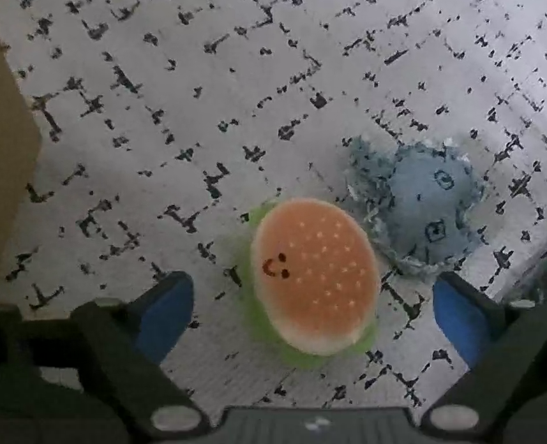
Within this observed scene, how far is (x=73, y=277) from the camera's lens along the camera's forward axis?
0.173 meters

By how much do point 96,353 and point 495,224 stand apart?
0.663ft

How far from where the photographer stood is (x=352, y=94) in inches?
8.99

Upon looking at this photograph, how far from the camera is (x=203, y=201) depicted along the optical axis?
19.4 centimetres

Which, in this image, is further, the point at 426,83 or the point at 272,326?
the point at 426,83

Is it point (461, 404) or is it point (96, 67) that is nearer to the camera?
point (461, 404)

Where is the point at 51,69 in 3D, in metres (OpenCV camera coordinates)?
(-0.106, -0.068, 0.198)

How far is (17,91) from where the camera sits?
13.3 cm

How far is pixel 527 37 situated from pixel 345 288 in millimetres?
234

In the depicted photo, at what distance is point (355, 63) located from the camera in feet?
0.773

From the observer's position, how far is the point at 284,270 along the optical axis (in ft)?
0.526

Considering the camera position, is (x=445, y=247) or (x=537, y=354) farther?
(x=445, y=247)

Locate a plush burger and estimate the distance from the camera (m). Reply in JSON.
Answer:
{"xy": [316, 275], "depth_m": 0.162}

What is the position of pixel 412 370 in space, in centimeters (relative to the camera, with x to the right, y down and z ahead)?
(5.5, 6.2, 18.2)

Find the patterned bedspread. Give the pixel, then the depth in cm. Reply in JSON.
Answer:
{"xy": [257, 9], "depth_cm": 23.3}

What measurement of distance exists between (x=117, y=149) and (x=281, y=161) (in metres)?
0.072

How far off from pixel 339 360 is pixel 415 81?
0.498ft

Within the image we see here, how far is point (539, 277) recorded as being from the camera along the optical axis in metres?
0.194

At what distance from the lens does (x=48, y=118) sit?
191 mm

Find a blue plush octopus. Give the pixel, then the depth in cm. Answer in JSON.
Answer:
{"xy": [423, 210], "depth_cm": 19.7}
